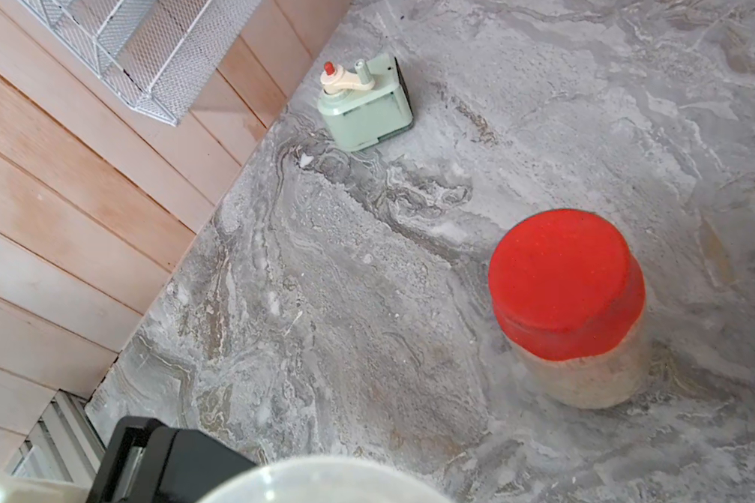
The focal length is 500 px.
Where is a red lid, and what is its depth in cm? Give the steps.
Position in the image: (564, 276)
Edge pixels: (551, 211), (581, 356)
Size in pixels = sqrt((581 - 551)**2 + (356 - 211)**2) = 148 px
True size ~ 7.0 cm
Distance = focal length * true size / size in pixels = 500 * 7.0 / 148 = 23.6 cm
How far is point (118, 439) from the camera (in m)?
0.164
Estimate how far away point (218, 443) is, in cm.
15.8
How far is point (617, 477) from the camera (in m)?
0.308
